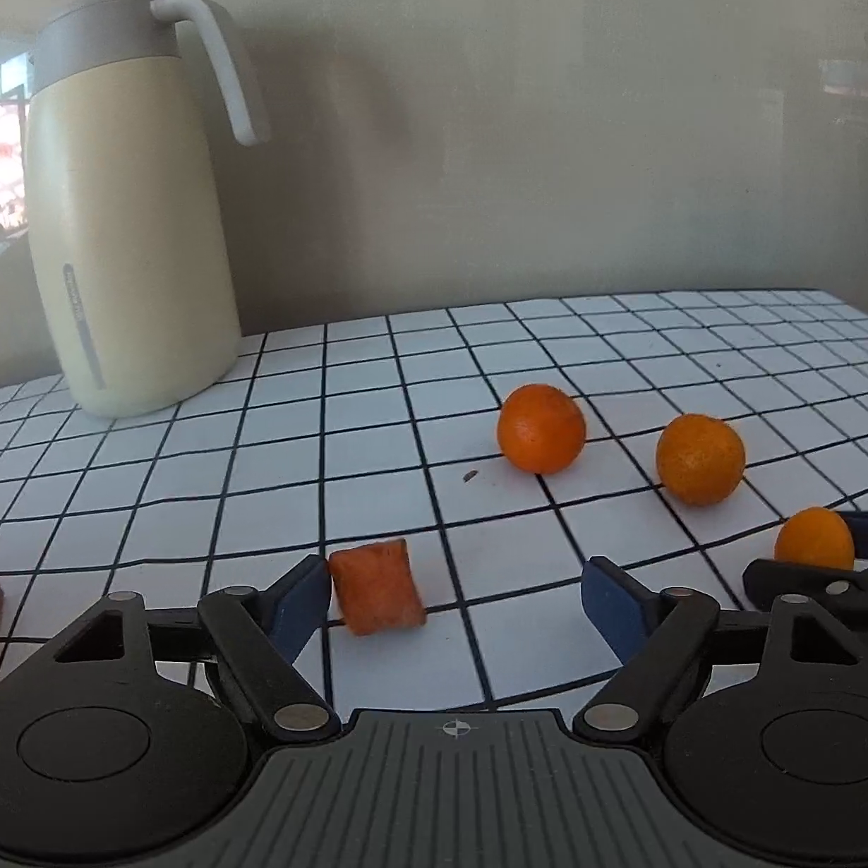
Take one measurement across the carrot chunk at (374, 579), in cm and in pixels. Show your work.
Actual size: about 2.7 cm
Opposite edges: (365, 545), (387, 628)
Size in the image = sqrt((387 - 365)^2 + (628 - 545)^2) = 86 px
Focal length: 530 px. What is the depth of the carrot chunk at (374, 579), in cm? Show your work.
Distance = focal length * actual size / size in the image = 530 * 2.7 / 86 = 16.6 cm
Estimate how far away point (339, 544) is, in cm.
20.3
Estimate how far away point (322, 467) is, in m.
0.245
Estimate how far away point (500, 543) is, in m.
0.201
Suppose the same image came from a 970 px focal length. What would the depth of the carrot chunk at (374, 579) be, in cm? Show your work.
Distance = focal length * actual size / size in the image = 970 * 2.7 / 86 = 30.5 cm
